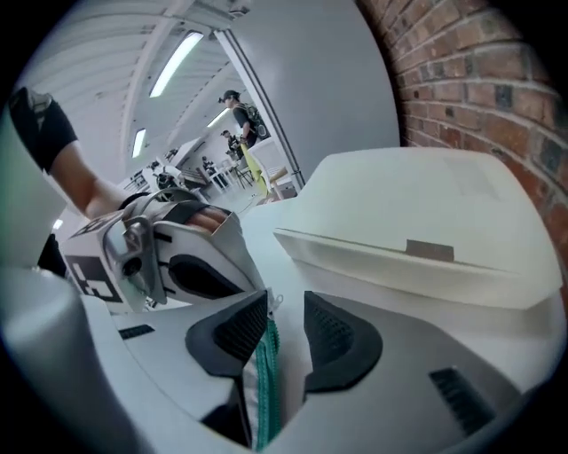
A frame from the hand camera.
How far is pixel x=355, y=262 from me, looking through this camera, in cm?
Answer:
11.3 cm, roughly.
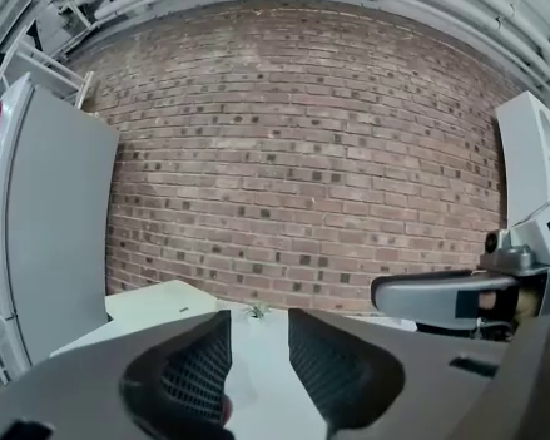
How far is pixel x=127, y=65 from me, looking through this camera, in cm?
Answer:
83.1 cm, roughly.
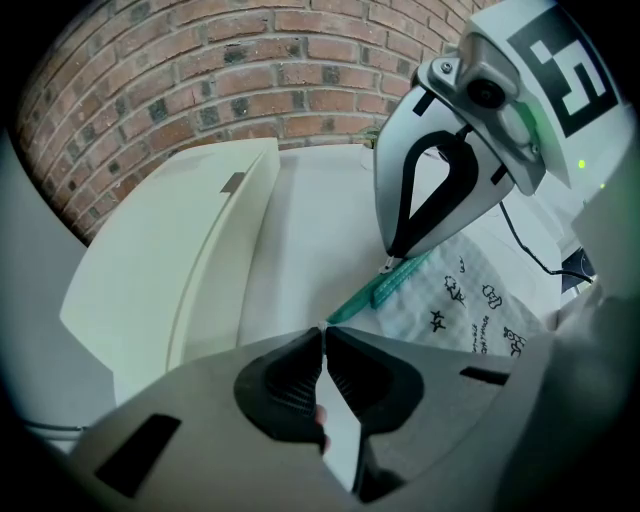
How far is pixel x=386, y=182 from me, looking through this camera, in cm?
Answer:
8.7 cm, roughly.
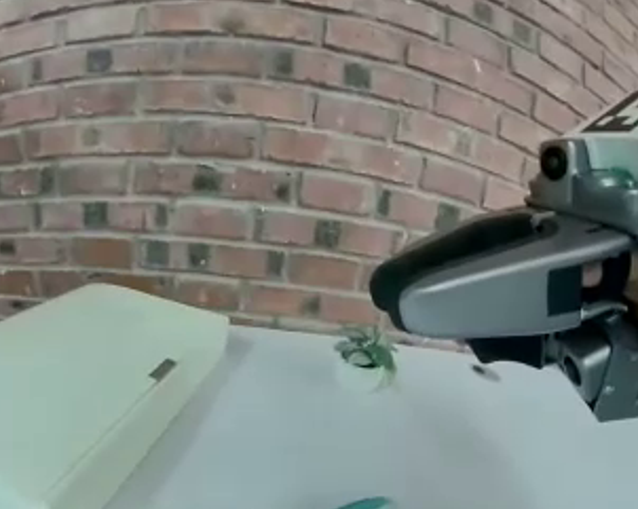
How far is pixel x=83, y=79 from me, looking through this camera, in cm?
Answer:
39.1 cm, roughly.
